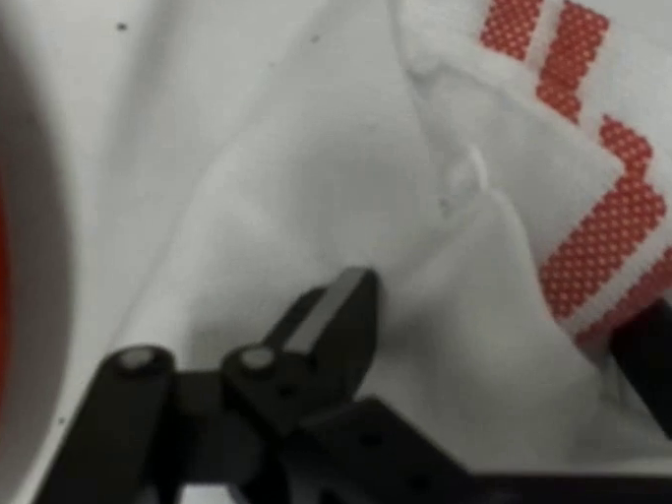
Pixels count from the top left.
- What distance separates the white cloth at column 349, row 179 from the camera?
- about 14.6 centimeters
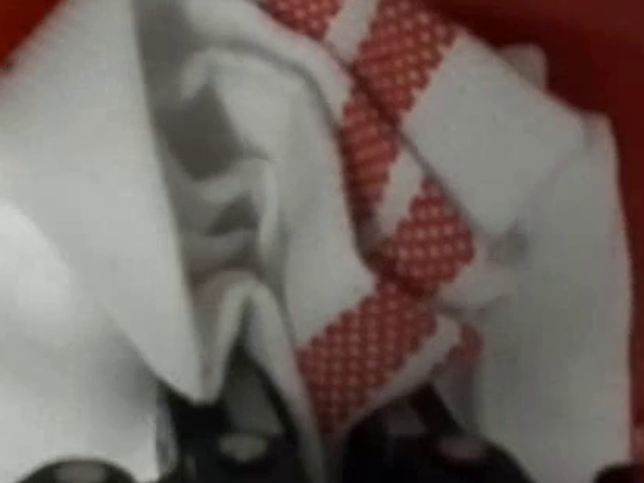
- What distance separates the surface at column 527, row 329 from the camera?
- about 16.7 centimeters
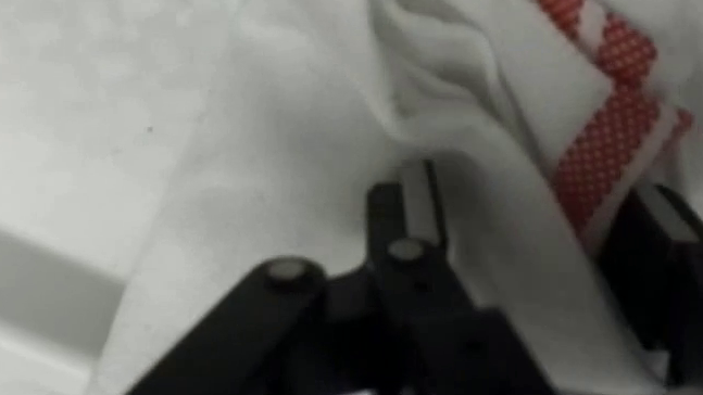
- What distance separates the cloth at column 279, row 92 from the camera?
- about 16.2 centimeters
